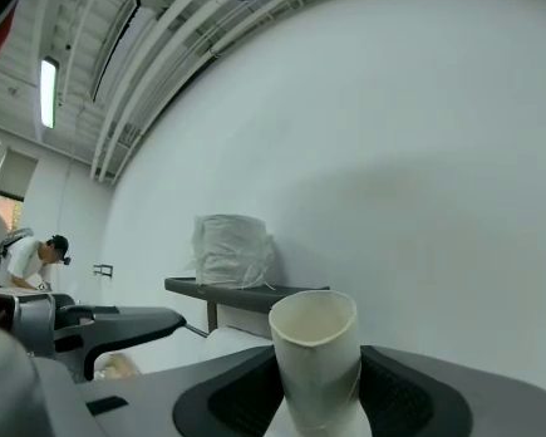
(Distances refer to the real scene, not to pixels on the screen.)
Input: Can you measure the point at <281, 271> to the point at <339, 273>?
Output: 10.0 centimeters
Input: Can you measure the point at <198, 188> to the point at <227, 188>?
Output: 16.5 centimeters
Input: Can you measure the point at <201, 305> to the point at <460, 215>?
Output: 52.1 centimeters
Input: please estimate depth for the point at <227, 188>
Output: 48.4 centimeters
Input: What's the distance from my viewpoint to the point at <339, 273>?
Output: 23.8 centimeters
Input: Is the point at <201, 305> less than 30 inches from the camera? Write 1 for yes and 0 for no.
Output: 1
